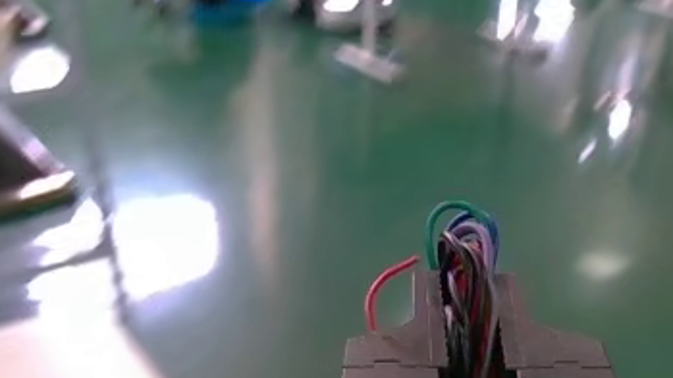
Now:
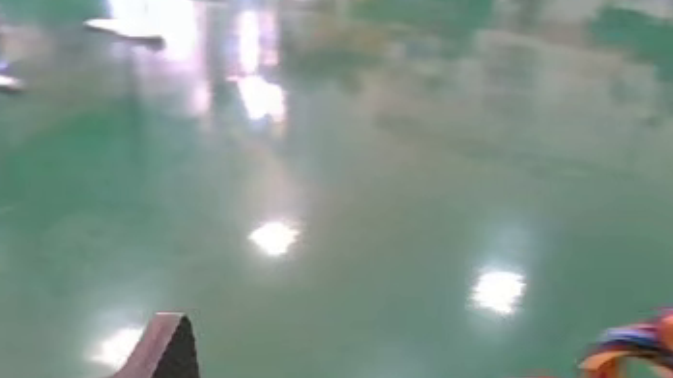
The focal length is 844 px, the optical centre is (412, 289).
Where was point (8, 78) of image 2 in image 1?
[395, 70]
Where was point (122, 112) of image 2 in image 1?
[490, 117]
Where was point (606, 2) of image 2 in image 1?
out of view
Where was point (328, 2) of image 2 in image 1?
out of view
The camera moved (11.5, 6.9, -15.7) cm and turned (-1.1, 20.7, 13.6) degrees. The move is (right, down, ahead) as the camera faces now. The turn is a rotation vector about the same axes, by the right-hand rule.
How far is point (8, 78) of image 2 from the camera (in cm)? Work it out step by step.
Same point in image 1: (395, 70)
Lens distortion: small
Corrected for the turn = (395, 70) rotated by (1.1, -20.7, -13.6) degrees = (15, 82)
Parallax in x = 15 - 8 = 7 px, too small to triangulate
Depth: about 371.1 cm
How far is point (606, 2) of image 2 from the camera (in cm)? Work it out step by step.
Same point in image 1: out of view, so can't triangulate
Depth: about 502.7 cm
